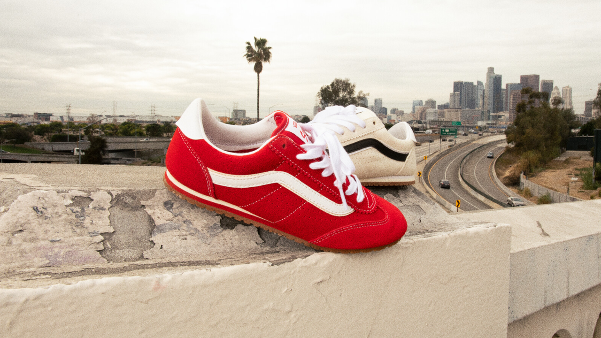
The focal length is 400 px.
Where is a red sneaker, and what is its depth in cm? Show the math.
Location: (279, 181)
Edge pixels: (171, 140), (405, 230)
Size in pixels = sqrt((405 - 171)^2 + (230 - 140)^2) = 251 px
Real size: about 25.2 cm
Depth = focal length * real size / size in pixels = 400 * 25.2 / 251 = 40.2 cm
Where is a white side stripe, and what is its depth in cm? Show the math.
Location: (285, 183)
Edge pixels: (208, 170), (353, 210)
Size in pixels = sqrt((353 - 208)^2 + (210 - 170)^2) = 150 px
Real size: about 14.8 cm
Depth = focal length * real size / size in pixels = 400 * 14.8 / 150 = 39.5 cm
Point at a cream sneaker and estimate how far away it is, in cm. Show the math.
Location: (372, 144)
Edge pixels: (324, 109), (414, 175)
Size in pixels = sqrt((414 - 324)^2 + (175 - 109)^2) = 112 px
Real size: about 17.8 cm
Depth = focal length * real size / size in pixels = 400 * 17.8 / 112 = 63.6 cm
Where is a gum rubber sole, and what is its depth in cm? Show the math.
Location: (267, 227)
Edge pixels: (163, 182), (395, 243)
Size in pixels = sqrt((395 - 163)^2 + (243 - 182)^2) = 240 px
Real size: about 25.3 cm
Depth = focal length * real size / size in pixels = 400 * 25.3 / 240 = 42.2 cm
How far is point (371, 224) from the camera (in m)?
0.394
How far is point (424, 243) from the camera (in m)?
0.449
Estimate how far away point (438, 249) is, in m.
0.463
